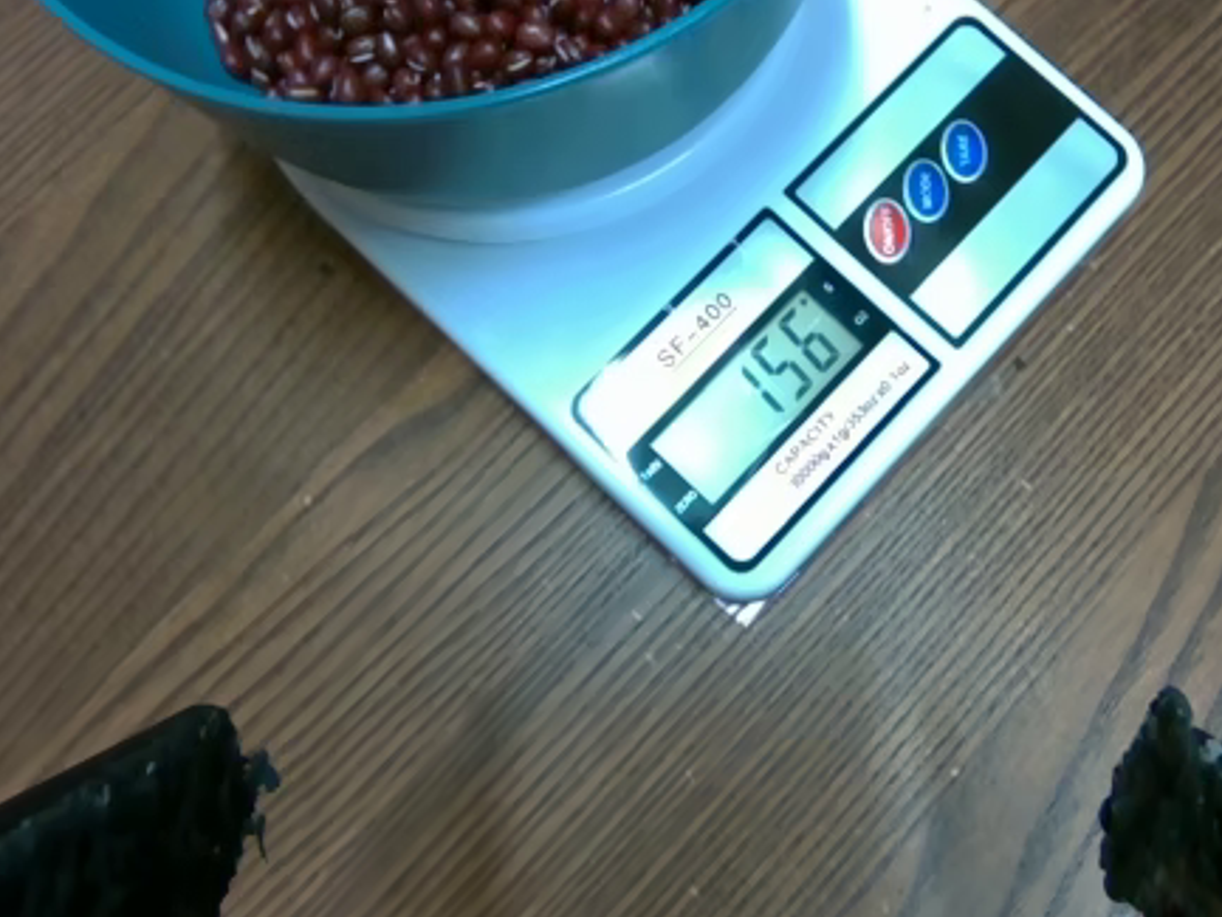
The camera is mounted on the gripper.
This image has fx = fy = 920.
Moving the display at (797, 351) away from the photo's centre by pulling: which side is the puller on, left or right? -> right
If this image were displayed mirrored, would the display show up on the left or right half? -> left
